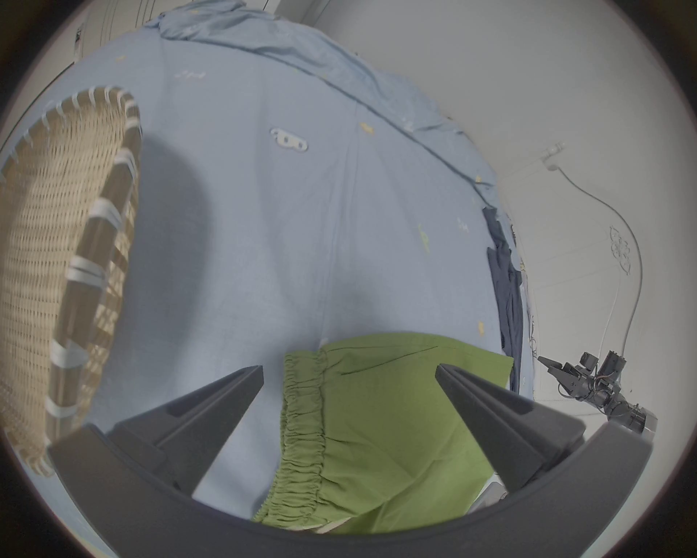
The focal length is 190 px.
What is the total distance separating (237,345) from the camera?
0.119 metres

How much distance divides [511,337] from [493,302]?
0.136 meters

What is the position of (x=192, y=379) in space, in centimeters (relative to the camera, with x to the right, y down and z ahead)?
(-10.7, 6.8, 9.5)

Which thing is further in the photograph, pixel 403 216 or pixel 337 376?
pixel 403 216

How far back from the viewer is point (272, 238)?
0.507ft

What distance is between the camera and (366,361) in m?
0.157

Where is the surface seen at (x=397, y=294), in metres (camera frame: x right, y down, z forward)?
(0.057, 0.018, 0.217)

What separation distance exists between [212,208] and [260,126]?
13.3 centimetres

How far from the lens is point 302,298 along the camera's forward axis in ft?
0.510

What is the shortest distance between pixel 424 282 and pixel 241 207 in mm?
236

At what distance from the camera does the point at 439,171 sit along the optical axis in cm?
42.8

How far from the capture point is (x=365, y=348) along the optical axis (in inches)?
6.33

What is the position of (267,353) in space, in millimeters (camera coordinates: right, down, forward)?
(-61, 56, 128)

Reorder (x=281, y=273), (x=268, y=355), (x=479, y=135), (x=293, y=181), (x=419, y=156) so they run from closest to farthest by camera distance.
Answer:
(x=268, y=355) → (x=281, y=273) → (x=293, y=181) → (x=419, y=156) → (x=479, y=135)

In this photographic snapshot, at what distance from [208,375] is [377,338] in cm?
14.3

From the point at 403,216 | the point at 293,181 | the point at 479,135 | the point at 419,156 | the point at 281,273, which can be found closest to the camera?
the point at 281,273

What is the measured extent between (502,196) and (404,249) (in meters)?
1.200

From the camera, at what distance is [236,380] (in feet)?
0.229

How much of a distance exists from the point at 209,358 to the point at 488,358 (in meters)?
0.351

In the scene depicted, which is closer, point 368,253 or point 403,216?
point 368,253

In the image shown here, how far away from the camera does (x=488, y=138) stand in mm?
1086

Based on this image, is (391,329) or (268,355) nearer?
(268,355)

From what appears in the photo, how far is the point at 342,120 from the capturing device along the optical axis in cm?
26.6
